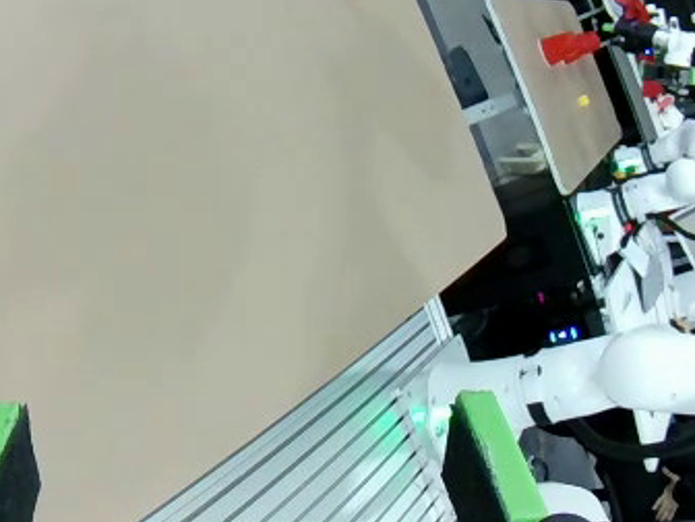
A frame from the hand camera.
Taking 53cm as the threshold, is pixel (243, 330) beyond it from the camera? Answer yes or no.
yes

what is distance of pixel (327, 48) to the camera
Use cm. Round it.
The depth is 93cm.

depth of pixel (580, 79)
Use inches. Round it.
99in from the camera.

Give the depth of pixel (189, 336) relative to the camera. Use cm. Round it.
Roughly 61cm.

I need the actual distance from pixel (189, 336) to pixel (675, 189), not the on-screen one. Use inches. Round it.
71in

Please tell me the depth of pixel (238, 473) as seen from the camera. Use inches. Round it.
The camera is 32in from pixel (238, 473).

